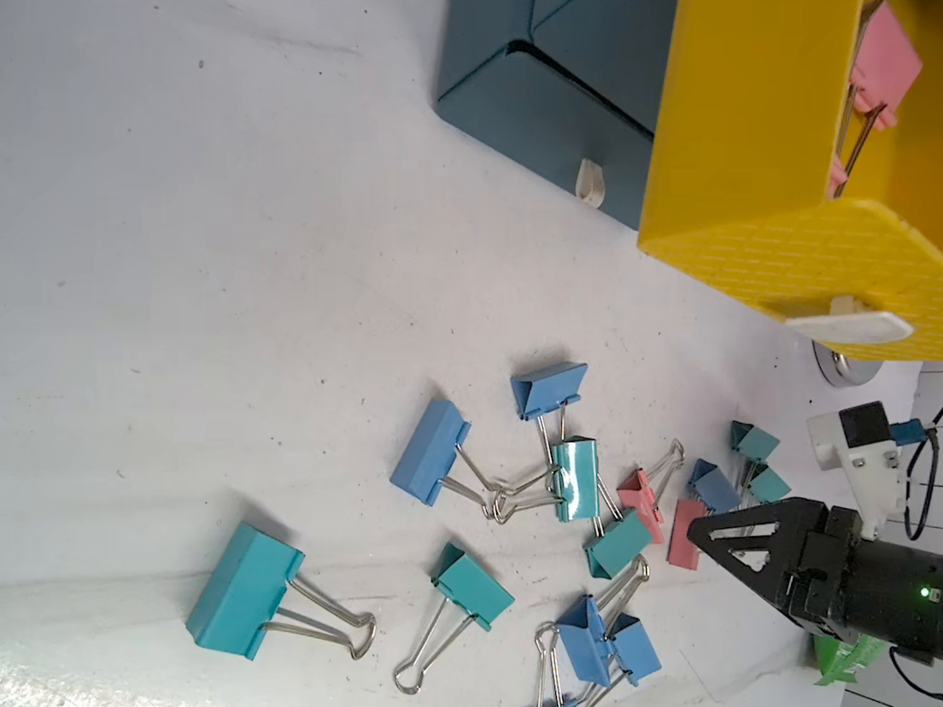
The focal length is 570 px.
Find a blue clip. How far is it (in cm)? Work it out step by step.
Position in the image: (547, 387)
Opposite edges: (515, 401), (583, 378)
Apparent size = √((583 - 515)² + (401 - 378)²) = 72 px
Actual size ≈ 4.9 cm
Distance from the camera = focal length · actual size / apparent size = 570 · 4.9 / 72 = 38.8 cm
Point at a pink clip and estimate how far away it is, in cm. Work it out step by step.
Position in the image: (638, 497)
Opposite edges: (628, 477), (656, 544)
Apparent size = √((656 - 628)² + (544 - 477)²) = 73 px
Actual size ≈ 5.2 cm
Distance from the camera = focal length · actual size / apparent size = 570 · 5.2 / 73 = 40.6 cm
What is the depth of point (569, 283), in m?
0.390
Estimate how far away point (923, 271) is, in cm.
17.4
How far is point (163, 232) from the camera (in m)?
0.249
